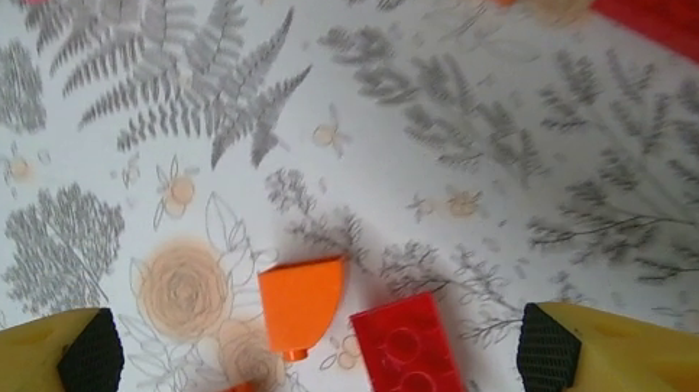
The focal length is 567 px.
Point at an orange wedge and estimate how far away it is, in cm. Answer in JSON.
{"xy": [303, 305], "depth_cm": 20.4}
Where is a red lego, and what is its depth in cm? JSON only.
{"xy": [694, 23], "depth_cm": 20.9}
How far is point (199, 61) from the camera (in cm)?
25.7
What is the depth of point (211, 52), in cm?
25.7
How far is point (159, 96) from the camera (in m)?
0.257
